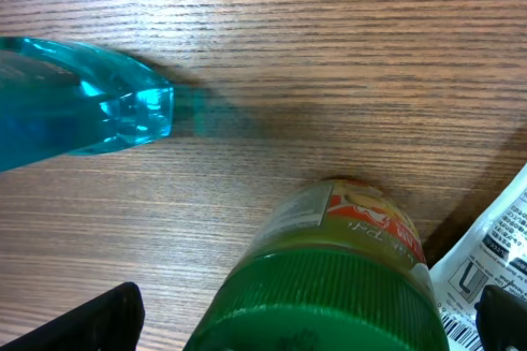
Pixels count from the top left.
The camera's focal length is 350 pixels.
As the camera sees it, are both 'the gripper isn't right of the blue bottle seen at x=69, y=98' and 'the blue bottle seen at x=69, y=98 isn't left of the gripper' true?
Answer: No.
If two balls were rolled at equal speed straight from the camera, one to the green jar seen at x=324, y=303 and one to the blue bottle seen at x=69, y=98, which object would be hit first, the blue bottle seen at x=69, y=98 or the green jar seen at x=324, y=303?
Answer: The green jar.
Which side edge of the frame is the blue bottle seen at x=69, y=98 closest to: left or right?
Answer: Left.
